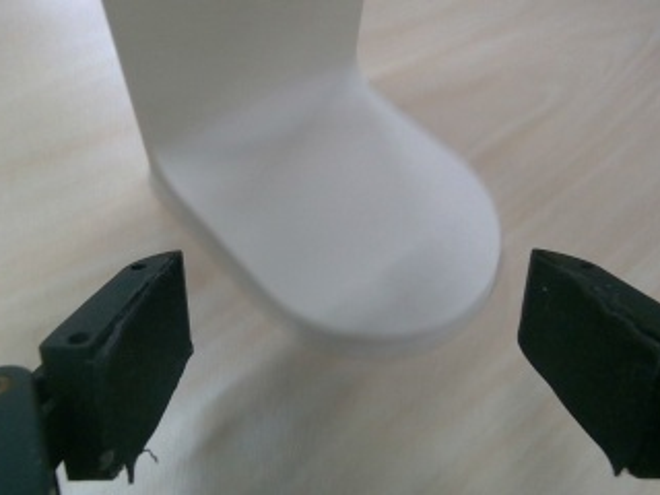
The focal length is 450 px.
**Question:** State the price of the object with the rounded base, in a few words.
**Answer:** Can't tell from the photo

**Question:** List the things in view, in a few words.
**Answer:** White stand, wood-grain surface, dark gripper jaws

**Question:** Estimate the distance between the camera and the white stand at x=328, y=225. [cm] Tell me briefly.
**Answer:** Somewhere near 17.1 cm.

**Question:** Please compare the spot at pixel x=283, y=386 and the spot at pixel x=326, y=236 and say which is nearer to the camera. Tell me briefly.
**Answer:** the spot at pixel x=283, y=386

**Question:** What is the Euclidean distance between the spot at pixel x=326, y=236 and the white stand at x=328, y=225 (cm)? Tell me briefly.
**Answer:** Approximately 0.5 cm.

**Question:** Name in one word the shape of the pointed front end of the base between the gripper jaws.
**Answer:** Rounded

